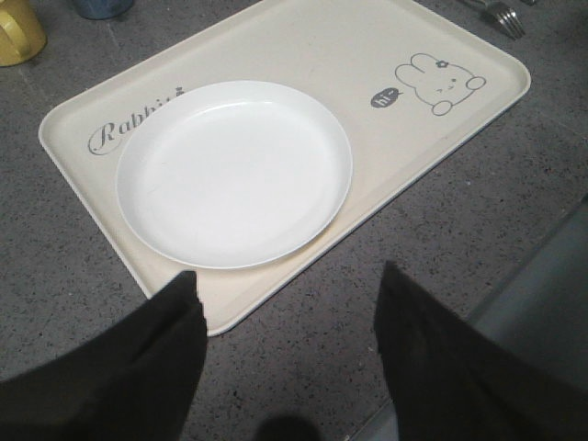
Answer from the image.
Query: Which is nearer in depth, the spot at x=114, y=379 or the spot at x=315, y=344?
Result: the spot at x=114, y=379
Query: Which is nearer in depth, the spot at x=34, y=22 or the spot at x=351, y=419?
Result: the spot at x=351, y=419
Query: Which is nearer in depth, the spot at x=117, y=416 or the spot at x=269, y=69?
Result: the spot at x=117, y=416
